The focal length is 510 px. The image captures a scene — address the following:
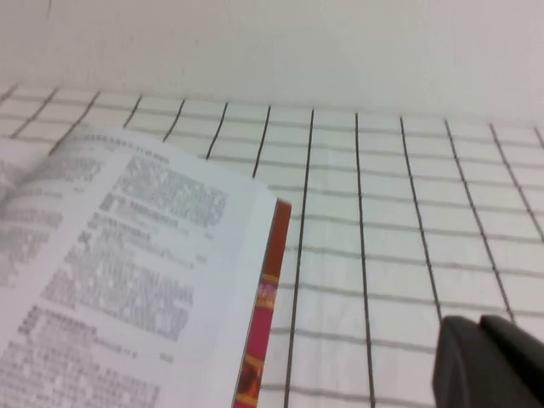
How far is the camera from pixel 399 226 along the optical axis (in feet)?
1.393

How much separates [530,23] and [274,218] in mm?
331

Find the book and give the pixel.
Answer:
(127,281)

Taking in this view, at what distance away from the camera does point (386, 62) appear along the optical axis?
1.784 feet

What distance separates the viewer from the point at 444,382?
111 millimetres

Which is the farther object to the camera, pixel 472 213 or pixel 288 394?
pixel 472 213

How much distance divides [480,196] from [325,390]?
0.841ft

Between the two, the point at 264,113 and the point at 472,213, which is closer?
the point at 472,213

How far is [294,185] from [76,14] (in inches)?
11.87

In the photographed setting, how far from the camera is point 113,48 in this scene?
56.4 centimetres

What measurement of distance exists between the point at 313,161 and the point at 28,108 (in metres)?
0.310

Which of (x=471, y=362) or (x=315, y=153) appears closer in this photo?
(x=471, y=362)

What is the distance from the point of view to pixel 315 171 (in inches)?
19.07

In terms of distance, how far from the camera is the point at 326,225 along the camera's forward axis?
16.51 inches

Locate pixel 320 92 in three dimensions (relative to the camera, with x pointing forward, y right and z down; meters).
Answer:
(0.570, 0.055, -0.136)

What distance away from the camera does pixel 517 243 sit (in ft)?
1.360

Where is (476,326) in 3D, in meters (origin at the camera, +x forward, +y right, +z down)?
(0.107, 0.043, 0.023)

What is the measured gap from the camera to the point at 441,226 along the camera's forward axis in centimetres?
42.8
